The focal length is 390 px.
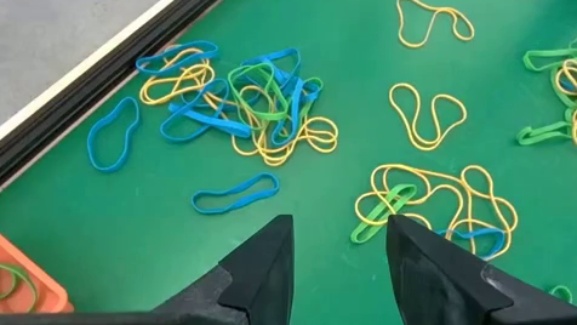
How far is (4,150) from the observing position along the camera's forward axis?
337mm

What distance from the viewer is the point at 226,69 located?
1.325 feet

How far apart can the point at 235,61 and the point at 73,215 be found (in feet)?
0.69

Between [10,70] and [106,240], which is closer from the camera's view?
[106,240]

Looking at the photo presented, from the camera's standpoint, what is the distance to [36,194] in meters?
0.34

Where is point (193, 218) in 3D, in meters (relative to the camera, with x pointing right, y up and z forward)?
(-0.081, -0.048, 0.340)

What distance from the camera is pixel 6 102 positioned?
1.28 meters

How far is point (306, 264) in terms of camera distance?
333 millimetres

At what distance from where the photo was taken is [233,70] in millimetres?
384

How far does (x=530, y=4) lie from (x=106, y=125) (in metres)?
0.52

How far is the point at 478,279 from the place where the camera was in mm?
67

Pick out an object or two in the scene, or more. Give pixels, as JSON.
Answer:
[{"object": "single blue band", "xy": [234, 194]}]

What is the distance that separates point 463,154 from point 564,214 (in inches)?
4.43

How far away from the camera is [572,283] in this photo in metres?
0.35

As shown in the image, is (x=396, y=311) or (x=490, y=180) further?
(x=490, y=180)

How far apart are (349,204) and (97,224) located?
0.713 ft

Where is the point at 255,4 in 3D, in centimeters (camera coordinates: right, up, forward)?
(-3.7, 17.8, 44.4)

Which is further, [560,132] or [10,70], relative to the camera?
[10,70]
